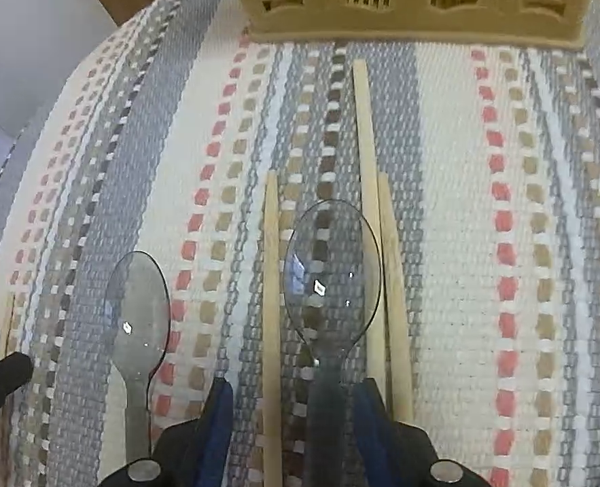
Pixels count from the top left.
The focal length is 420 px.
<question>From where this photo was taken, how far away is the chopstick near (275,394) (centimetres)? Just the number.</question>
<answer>13.8</answer>
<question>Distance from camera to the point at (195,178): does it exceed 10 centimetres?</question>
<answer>Yes</answer>
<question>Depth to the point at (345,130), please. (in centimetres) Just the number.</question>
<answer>17.6</answer>
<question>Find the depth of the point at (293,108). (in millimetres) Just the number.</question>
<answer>189</answer>
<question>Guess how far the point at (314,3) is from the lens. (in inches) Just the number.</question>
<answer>7.2</answer>
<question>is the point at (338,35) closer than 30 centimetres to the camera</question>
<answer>Yes</answer>
